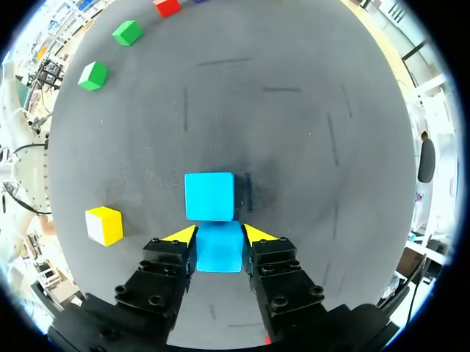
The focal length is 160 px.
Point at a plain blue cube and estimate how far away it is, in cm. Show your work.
Pixel: (209, 191)
Opposite edges: (185, 196), (233, 196)
Size in the image = 233 − 185 = 48 px
True size ≈ 3.0 cm
Depth = focal length × true size ÷ size in the image = 160 × 3.0 ÷ 48 = 10.0 cm
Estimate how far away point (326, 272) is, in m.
0.111
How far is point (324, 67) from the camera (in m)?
0.110
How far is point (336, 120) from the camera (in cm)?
11.1
